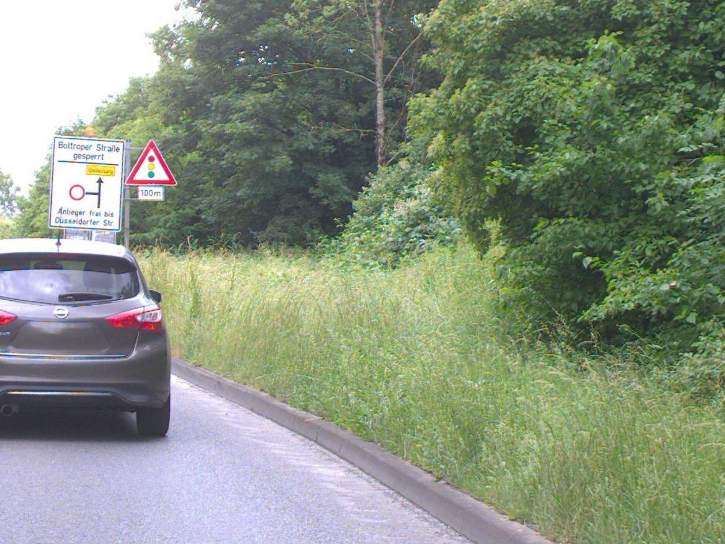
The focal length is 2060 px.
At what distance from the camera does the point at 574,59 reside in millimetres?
18179

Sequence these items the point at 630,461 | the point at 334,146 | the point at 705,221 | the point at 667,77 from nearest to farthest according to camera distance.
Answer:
1. the point at 630,461
2. the point at 705,221
3. the point at 667,77
4. the point at 334,146

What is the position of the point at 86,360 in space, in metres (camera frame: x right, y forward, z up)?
(-2.04, 15.18, -0.65)

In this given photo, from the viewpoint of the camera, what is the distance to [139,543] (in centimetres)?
1065

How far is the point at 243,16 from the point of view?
5607cm

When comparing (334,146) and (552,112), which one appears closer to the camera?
(552,112)

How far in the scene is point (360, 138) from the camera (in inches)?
2297

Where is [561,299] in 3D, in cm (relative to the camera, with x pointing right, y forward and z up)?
(175, 1827, -24)

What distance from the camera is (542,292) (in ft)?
61.5

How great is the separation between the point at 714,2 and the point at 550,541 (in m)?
9.02

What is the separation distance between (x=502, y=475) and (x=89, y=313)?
439 centimetres

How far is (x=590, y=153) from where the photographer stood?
1706cm

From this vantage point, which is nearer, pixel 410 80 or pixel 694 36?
pixel 694 36

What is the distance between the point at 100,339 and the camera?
15236 mm

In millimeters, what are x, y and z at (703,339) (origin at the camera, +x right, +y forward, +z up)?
(2592, 15787, -513)

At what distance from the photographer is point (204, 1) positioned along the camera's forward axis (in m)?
57.9

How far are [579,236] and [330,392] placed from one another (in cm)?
242

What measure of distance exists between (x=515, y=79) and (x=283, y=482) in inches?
234

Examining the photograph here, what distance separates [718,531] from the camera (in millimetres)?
8556

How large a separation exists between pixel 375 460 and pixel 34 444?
9.17ft

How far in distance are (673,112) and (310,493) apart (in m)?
6.25

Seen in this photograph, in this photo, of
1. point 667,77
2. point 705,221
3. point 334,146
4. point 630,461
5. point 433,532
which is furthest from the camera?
point 334,146

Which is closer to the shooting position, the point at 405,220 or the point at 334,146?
the point at 405,220
